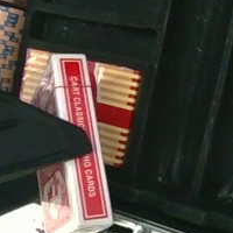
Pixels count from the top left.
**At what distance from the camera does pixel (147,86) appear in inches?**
Roughly 11.6 inches.

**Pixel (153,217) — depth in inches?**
Roughly 10.7 inches from the viewpoint.

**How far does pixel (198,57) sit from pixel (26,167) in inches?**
They're about 5.8 inches apart.

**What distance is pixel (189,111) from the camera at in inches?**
Pixel (189,111) sits about 11.6 inches away.

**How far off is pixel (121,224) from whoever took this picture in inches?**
Roughly 11.1 inches.

